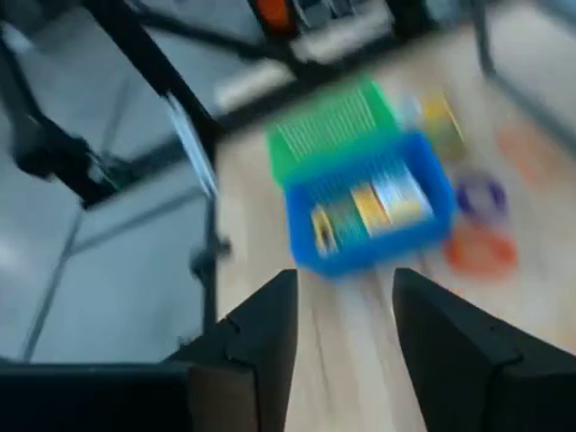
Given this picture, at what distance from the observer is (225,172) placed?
61.3 centimetres

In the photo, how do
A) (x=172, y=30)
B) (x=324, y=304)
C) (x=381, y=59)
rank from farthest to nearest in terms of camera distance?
1. (x=381, y=59)
2. (x=172, y=30)
3. (x=324, y=304)

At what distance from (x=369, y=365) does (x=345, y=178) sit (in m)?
0.19

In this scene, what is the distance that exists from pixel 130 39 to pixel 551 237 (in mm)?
542

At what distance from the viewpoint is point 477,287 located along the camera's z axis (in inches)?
12.74

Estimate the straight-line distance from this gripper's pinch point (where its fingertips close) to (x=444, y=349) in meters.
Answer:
0.04

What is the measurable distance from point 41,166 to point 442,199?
616 mm

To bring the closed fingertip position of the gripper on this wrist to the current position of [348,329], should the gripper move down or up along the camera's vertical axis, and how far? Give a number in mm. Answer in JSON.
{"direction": "down", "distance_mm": 86}

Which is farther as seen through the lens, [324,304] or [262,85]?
[262,85]

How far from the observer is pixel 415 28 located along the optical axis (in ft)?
1.88

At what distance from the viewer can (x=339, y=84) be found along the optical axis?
61.1 cm

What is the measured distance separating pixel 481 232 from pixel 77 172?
62.8 cm

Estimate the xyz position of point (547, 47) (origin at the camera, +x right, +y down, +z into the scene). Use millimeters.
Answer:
(321, -208, 461)

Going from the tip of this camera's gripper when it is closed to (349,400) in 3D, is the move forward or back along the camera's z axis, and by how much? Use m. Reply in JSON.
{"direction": "forward", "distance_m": 0.208}

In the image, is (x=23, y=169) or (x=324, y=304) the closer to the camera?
(x=324, y=304)

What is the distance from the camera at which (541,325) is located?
0.931 ft

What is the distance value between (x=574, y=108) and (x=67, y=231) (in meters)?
2.60

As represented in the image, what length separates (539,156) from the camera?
14.70 inches

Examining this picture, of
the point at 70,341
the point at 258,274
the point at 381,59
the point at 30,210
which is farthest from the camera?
the point at 30,210

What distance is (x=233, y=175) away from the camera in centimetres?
59.5

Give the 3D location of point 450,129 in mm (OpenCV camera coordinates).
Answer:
(185, -98, 431)

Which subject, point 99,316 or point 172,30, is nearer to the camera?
point 172,30

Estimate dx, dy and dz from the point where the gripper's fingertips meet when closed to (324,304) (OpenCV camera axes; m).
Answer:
(0.021, 0.068, 0.274)

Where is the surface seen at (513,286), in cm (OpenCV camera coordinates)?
(18.7, 5.8, 31.1)

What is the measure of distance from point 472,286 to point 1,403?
0.35 m

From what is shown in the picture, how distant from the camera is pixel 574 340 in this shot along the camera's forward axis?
0.881 ft

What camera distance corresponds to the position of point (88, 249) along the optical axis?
217.7cm
